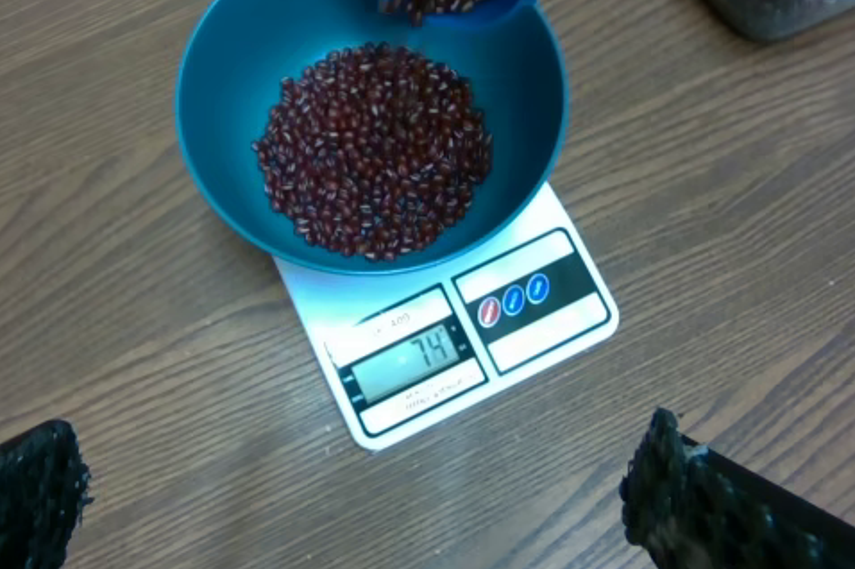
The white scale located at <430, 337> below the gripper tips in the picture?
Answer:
no
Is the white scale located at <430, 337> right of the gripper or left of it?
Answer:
right
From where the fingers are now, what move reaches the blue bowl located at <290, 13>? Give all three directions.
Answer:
left: 3.9 centimeters; up: 5.0 centimeters; forward: 24.6 centimeters
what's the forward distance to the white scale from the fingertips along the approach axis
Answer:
approx. 17.7 centimeters
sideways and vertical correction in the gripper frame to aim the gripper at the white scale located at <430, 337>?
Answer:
right: 3.3 centimeters; down: 9.9 centimeters
